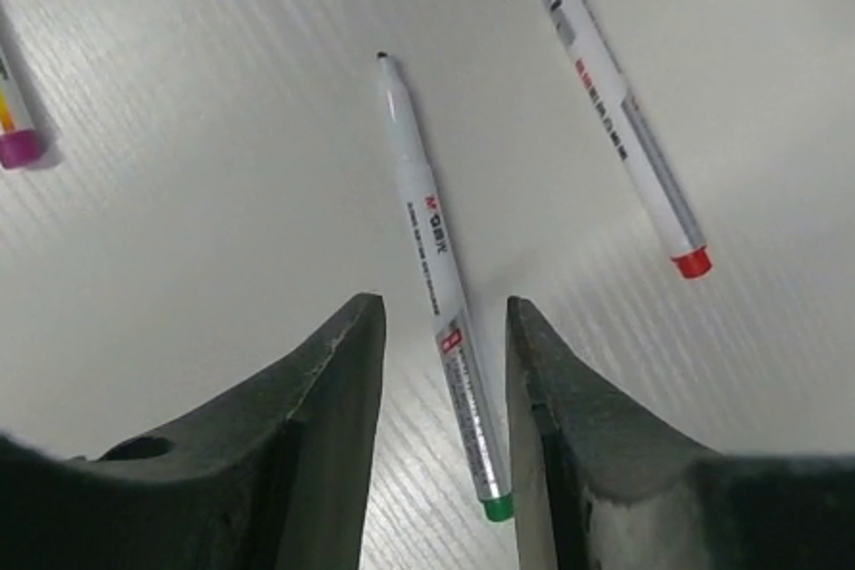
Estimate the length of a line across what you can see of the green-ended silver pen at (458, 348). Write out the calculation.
True size ≈ 13.3 cm
Edges: (382, 51), (503, 520)
Size in the image = √((503 − 382)² + (520 − 51)²) = 484 px
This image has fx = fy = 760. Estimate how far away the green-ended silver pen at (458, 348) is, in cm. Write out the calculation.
Distance = focal length × true size / size in the image = 760 × 13.3 / 484 = 20.9 cm
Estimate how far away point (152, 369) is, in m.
0.197
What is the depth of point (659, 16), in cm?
20.7
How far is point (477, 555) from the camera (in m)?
0.214
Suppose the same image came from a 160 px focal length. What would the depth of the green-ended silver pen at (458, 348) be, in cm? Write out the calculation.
Distance = focal length × true size / size in the image = 160 × 13.3 / 484 = 4.4 cm
